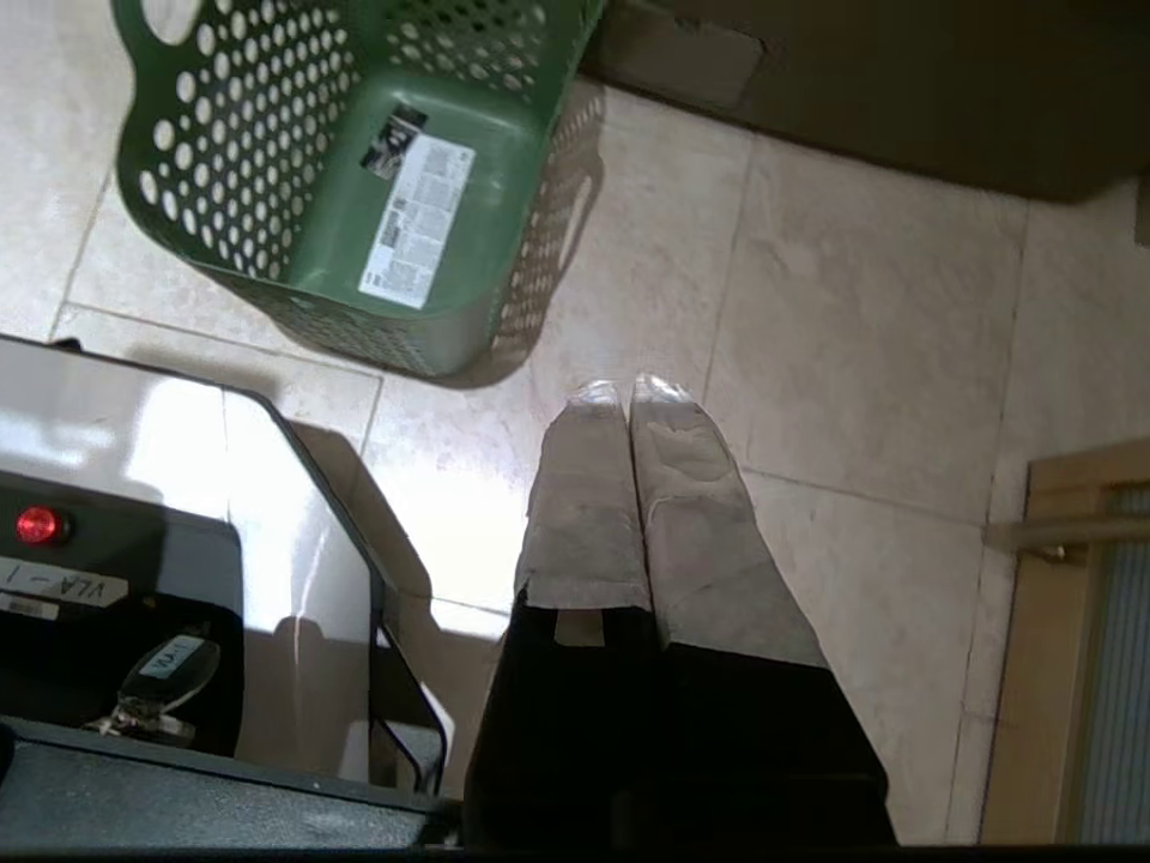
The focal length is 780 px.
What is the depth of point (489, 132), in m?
0.849
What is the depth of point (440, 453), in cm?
77.6
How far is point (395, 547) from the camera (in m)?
0.755
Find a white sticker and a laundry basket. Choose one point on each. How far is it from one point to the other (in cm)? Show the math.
White sticker: at (440, 160), depth ≈ 83.9 cm
Laundry basket: at (338, 127), depth ≈ 81.1 cm
Gap across the image ≈ 10.6 cm
Depth gap = 83.9 − 81.1 = 2.8 cm
Straight-line distance = √(gap across the image² + depth gap²) = √(10.6² + 2.8²) = 11.0 cm
